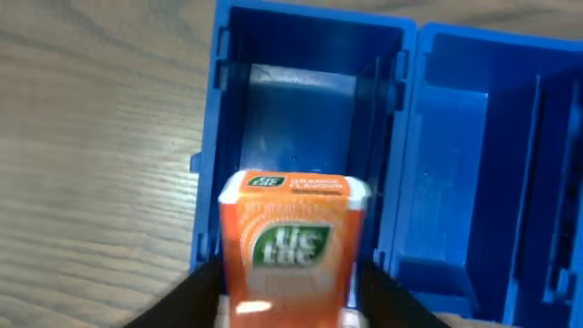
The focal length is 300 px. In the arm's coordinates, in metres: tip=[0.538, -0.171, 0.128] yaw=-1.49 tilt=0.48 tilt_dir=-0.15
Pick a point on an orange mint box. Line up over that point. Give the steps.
Orange mint box: pixel (293, 240)
Going straight down, the gripper lands at: (286, 274)
Error right in the image ≈ 0.000 m
Error up in the image ≈ 0.016 m
Image right, in the arm's axes = (cos(yaw), sin(yaw)) = (cos(-1.49), sin(-1.49)) = (0.081, -0.997)
Image up, in the arm's axes = (-sin(yaw), cos(yaw)) = (0.997, 0.081)
Move = error right · image right + error up · image up = 0.000 · (0.081, -0.997) + 0.016 · (0.997, 0.081) = (0.016, 0.001) m
Target = tip + move = (0.538, -0.171) + (0.016, 0.001) = (0.554, -0.170) m
Distance to move = √(0.016² + 0.001²) = 0.016 m
Already lined up (within 0.02 m)? 0.016 < 0.02, so yes
